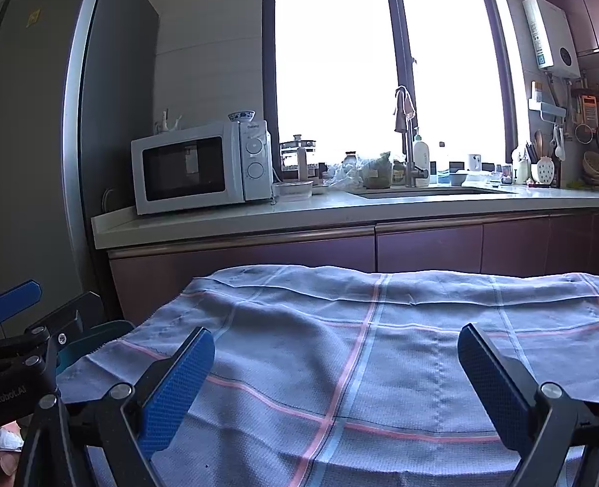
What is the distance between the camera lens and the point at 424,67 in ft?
4.176

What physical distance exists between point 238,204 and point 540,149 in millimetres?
1582

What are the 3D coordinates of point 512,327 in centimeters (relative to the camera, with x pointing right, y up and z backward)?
(23.4, -9.4, -26.2)

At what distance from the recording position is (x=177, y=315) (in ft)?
1.209

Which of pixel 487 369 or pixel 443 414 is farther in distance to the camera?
pixel 443 414

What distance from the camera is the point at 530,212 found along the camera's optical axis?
0.752m

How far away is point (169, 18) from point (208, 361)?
153.2 centimetres

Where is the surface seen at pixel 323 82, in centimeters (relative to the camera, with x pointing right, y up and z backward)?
(9.7, 76.0, -126.4)

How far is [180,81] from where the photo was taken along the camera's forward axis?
1.095m

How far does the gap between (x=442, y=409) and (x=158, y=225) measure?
69.4 centimetres

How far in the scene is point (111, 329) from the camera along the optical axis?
1.503 feet

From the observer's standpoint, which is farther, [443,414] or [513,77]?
[513,77]

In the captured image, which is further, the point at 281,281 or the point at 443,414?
the point at 281,281

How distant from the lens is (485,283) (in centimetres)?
35.7

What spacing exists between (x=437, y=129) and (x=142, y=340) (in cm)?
155.0

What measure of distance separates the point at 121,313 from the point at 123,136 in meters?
0.577

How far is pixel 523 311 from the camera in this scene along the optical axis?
28.4 centimetres

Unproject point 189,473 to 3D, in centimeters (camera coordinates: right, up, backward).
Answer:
(-7.9, -15.0, -14.5)

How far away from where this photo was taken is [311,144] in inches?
44.19

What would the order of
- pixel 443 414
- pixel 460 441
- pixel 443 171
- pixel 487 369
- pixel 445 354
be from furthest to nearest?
pixel 443 171, pixel 445 354, pixel 443 414, pixel 460 441, pixel 487 369

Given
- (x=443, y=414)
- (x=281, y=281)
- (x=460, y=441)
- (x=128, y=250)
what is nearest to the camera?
(x=460, y=441)

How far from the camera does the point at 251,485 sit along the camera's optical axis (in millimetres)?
138

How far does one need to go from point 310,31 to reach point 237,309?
140.1 centimetres
